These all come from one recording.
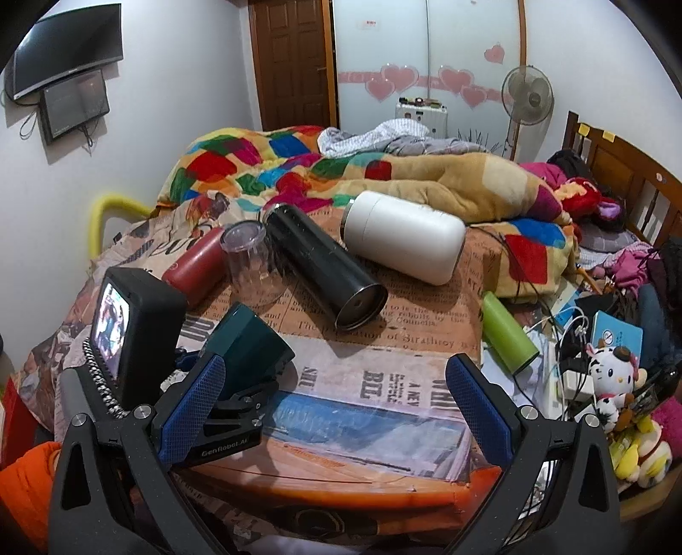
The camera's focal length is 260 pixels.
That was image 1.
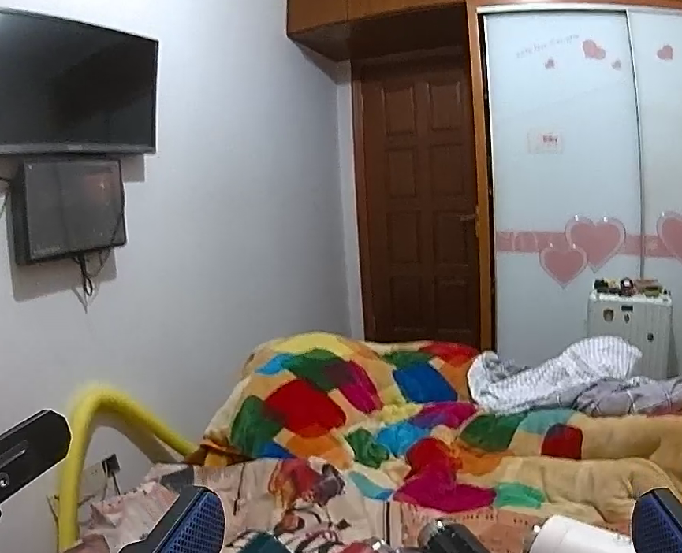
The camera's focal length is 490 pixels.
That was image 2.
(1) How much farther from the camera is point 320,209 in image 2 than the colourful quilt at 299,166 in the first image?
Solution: 221.3 centimetres
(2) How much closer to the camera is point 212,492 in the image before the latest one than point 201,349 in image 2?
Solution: 179.6 centimetres
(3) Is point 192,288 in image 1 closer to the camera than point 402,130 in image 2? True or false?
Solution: true
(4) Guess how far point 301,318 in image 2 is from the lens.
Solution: approx. 276.1 centimetres
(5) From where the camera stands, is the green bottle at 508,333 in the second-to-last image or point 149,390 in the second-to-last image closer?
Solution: point 149,390 in the second-to-last image
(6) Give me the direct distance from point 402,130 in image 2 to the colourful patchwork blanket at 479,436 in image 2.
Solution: approx. 247.0 centimetres
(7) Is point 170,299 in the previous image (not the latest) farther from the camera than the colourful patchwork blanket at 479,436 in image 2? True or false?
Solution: false
